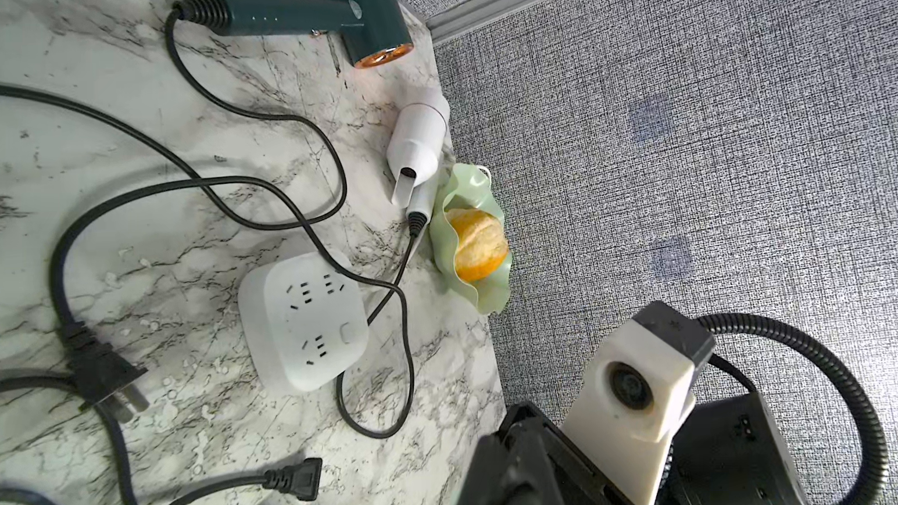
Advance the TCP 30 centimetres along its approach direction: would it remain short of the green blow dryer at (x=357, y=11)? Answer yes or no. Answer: yes
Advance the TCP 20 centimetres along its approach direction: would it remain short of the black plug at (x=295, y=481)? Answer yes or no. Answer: no
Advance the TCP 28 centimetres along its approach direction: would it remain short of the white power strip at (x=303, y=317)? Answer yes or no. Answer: no
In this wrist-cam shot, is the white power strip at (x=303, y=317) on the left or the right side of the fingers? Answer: left
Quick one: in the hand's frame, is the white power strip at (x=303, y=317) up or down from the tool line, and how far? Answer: 9.9 centimetres down
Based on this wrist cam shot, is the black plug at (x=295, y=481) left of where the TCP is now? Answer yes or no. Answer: yes
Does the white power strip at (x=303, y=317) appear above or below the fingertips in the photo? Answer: above
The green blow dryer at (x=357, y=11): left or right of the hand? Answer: left
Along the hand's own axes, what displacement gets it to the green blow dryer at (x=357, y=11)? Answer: 15.0 centimetres left, 9.7 centimetres up, 40.4 centimetres forward
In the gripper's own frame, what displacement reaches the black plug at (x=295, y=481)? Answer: 14.7 centimetres left, 18.9 centimetres down, 11.3 centimetres forward
